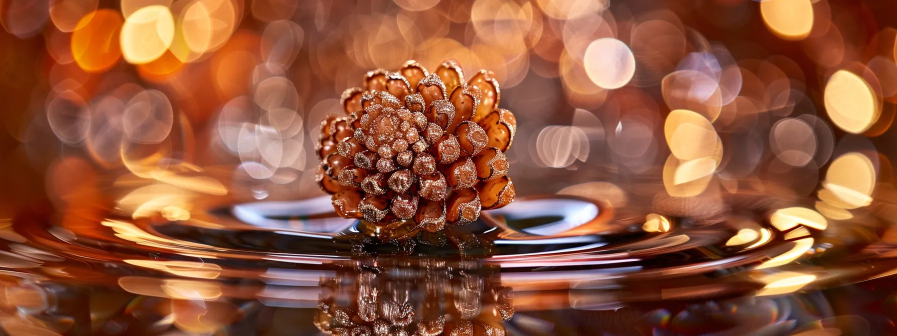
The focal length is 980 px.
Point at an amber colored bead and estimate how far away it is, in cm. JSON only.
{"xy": [418, 148], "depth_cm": 11.6}
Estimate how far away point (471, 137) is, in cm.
11.6
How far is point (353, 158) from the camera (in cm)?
11.8
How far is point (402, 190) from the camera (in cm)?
11.6
